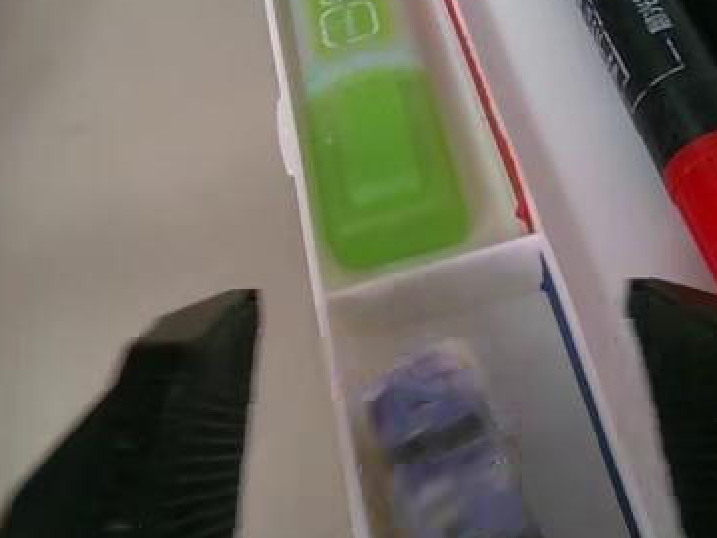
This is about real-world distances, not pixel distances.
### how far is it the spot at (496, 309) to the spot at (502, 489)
about 1.6 inches

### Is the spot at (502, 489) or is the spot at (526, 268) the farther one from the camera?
the spot at (526, 268)

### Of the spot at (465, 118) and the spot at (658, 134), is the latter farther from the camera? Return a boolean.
false

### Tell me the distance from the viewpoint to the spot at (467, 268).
about 5.3 inches

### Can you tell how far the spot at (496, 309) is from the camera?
about 5.6 inches

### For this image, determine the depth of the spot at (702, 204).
about 5.0 inches

